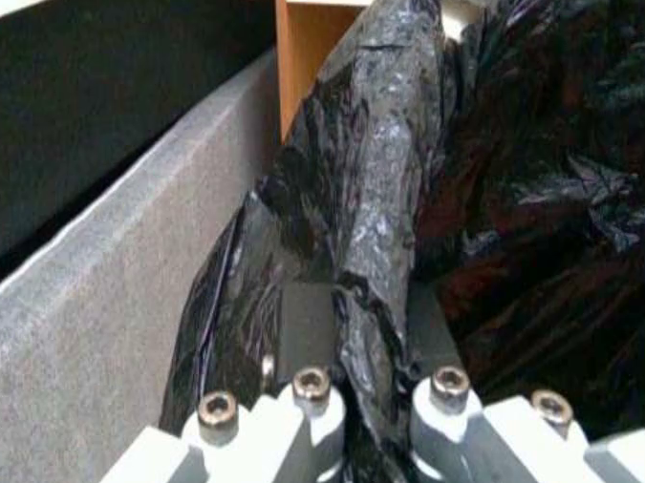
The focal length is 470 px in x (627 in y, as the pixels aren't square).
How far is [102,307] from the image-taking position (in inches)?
14.39

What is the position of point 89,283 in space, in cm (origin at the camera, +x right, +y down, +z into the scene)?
(-17.8, 2.4, 34.8)

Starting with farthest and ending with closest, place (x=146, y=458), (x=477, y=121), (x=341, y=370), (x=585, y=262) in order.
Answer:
(x=585, y=262) > (x=477, y=121) > (x=341, y=370) > (x=146, y=458)

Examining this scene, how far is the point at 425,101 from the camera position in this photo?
0.402 ft

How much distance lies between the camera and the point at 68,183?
363 mm

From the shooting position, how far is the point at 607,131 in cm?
18.6

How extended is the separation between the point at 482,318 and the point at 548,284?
0.101ft

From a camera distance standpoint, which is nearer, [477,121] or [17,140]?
[477,121]

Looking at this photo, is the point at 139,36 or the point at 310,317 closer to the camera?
the point at 310,317

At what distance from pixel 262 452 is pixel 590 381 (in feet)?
0.690

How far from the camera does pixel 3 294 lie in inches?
11.78

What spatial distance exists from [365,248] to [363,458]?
0.034m

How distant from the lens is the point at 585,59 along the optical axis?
0.168 metres

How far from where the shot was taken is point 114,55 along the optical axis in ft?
1.333

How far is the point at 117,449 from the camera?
1.313 ft

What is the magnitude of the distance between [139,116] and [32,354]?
208 millimetres

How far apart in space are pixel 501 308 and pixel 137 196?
32.3 centimetres

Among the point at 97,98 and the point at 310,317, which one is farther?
the point at 97,98

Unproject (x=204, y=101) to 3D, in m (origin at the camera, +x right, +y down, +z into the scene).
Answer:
(-0.143, -0.125, 0.561)

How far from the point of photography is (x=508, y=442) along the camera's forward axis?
77 millimetres

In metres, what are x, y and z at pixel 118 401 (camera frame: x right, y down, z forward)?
(-0.179, 0.105, 0.396)

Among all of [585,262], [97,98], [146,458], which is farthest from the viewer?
[97,98]

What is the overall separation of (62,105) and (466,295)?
31.5 cm
